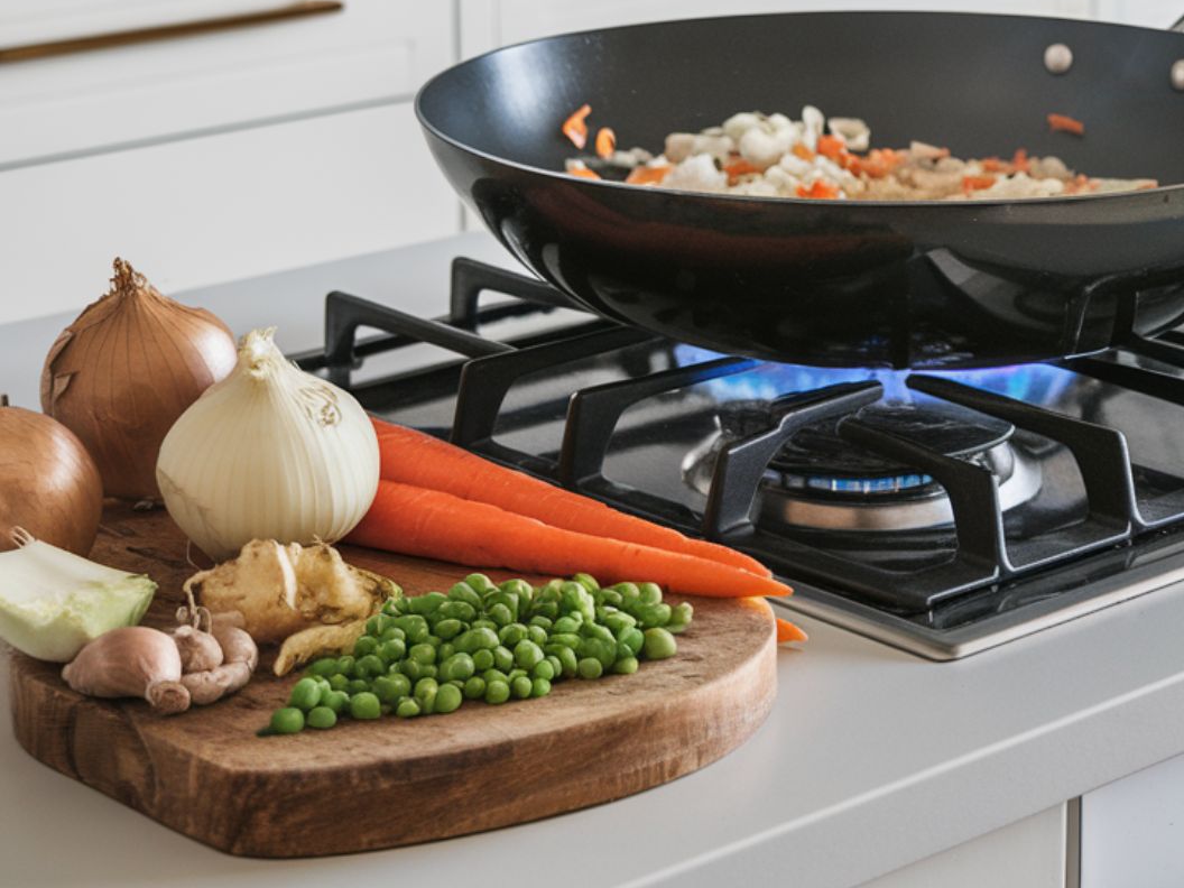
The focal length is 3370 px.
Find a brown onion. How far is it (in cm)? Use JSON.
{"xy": [133, 376], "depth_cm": 123.9}
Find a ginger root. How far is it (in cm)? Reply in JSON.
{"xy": [290, 594], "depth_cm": 111.5}
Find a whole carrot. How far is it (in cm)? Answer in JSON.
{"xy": [533, 545], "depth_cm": 116.8}
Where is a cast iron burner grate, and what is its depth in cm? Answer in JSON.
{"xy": [862, 428], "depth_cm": 123.6}
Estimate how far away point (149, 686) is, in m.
1.065
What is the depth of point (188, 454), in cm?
116.4
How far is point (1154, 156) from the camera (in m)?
1.519
